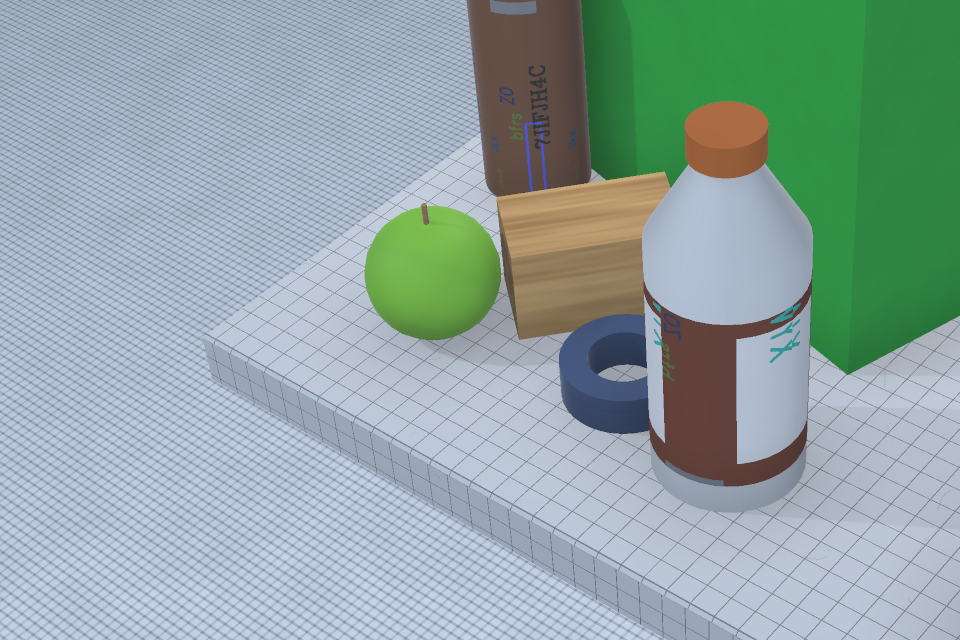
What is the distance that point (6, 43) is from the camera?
2450 millimetres

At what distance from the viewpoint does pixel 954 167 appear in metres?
0.80

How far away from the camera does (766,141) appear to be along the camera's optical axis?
2.263ft

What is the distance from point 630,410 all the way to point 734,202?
0.14m

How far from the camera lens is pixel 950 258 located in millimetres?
828

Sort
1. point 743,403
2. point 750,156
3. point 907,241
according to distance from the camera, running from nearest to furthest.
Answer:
point 750,156 → point 743,403 → point 907,241

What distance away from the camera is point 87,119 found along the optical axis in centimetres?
229.8

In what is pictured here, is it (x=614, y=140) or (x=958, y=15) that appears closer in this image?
(x=958, y=15)

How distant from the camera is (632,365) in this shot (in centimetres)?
84.9

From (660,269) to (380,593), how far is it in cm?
101.3

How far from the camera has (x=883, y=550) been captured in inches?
29.65

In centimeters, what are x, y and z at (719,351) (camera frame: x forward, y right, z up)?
(72.0, 9.0, -1.2)

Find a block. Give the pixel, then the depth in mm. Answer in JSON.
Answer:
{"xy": [576, 251], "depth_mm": 840}

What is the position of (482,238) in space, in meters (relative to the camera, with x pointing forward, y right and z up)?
(0.851, 0.001, 0.036)

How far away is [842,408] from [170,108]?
1602 mm

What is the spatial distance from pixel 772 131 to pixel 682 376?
129mm

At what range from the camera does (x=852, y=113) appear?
0.75 m

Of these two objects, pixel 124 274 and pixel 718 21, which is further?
pixel 124 274
